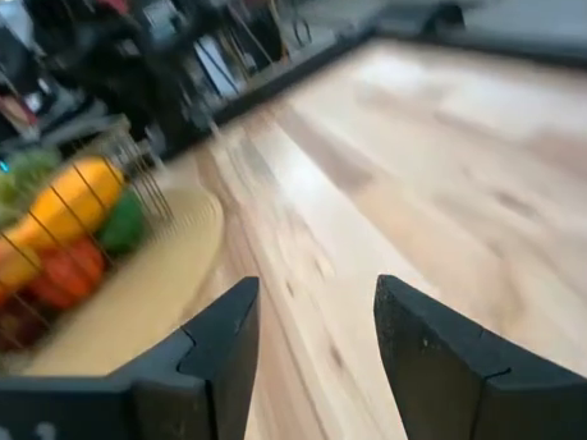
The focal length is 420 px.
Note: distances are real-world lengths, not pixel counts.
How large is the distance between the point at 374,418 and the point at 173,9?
73.6cm

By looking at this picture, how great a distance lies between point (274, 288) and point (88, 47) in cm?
35.7

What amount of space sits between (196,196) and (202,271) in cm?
16.6

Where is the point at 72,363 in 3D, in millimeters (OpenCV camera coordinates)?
(-197, 128, 360)

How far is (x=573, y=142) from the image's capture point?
306 millimetres

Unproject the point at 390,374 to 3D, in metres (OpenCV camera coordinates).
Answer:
(0.022, 0.035, 0.093)

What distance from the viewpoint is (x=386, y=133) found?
0.439 meters

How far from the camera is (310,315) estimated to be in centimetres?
28.6

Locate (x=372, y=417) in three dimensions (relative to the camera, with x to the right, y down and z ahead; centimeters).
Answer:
(4.0, 10.1, 21.2)

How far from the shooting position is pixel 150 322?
1.172ft

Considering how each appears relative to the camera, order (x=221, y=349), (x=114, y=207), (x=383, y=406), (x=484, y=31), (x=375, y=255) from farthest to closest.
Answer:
(x=484, y=31), (x=114, y=207), (x=375, y=255), (x=383, y=406), (x=221, y=349)

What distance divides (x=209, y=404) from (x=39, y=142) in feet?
3.926

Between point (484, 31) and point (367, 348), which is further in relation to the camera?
point (484, 31)

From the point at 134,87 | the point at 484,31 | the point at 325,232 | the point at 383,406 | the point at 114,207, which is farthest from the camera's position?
the point at 134,87

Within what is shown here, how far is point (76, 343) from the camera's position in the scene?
15.07 inches

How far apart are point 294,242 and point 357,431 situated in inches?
6.98

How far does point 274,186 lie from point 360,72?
274 mm

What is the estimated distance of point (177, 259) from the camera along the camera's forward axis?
0.423m

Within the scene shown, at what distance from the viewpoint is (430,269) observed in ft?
0.891

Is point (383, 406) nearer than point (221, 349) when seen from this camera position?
No

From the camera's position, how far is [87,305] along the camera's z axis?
42.9cm

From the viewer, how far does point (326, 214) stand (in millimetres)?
373

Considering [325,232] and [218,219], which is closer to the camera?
[325,232]
